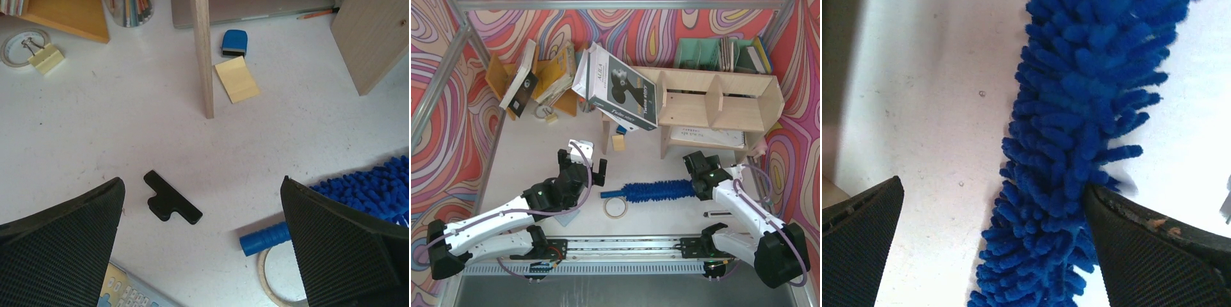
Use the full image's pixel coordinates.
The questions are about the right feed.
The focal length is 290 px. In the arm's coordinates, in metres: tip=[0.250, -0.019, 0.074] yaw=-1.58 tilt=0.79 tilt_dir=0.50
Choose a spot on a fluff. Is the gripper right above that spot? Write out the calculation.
Fluff: at (1085, 157)
Going straight down, the gripper lands at: (1021, 169)
Error right in the image ≈ 0.040 m
Error up in the image ≈ 0.014 m
Image right, in the arm's axes = (cos(yaw), sin(yaw)) = (cos(-1.58), sin(-1.58)) = (-0.009, -1.000)
Image up, in the arm's axes = (-sin(yaw), cos(yaw)) = (1.000, -0.009)
Move = error right · image right + error up · image up = 0.040 · (-0.009, -1.000) + 0.014 · (1.000, -0.009) = (0.014, -0.040) m
New position = tip + move = (0.250, -0.019) + (0.014, -0.040) = (0.264, -0.059) m
Distance to move = √(0.014² + (-0.040)²) = 0.042 m
Lined up (within 0.02 m)? 0.042 ≥ 0.02, so no
